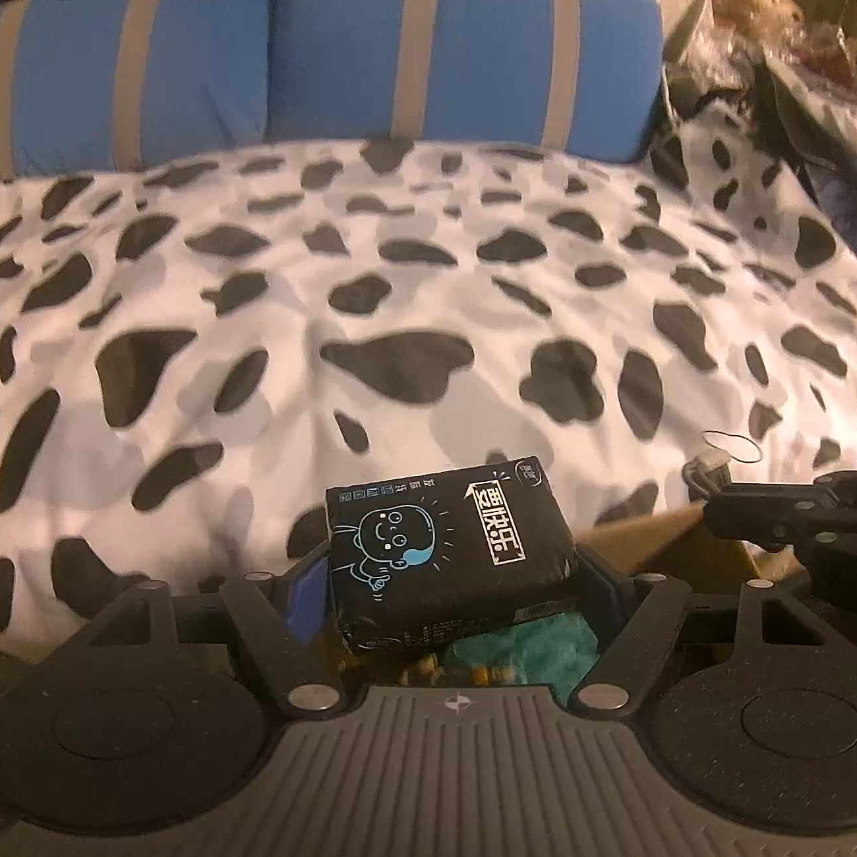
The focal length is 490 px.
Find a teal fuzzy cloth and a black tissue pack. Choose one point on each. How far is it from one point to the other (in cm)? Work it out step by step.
Teal fuzzy cloth: pixel (554, 650), depth ≈ 27.1 cm
Black tissue pack: pixel (436, 558), depth ≈ 12.6 cm
Gap across the image ≈ 11.4 cm
Depth gap = 27.1 - 12.6 = 14.5 cm
Total distance = √(gap across the image² + depth gap²) = √(11.4² + 14.5²) = 18.4 cm
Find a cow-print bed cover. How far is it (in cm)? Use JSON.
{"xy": [191, 346], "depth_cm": 30.4}
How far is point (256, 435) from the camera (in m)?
0.267
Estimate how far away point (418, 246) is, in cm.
43.2
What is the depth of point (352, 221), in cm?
44.8
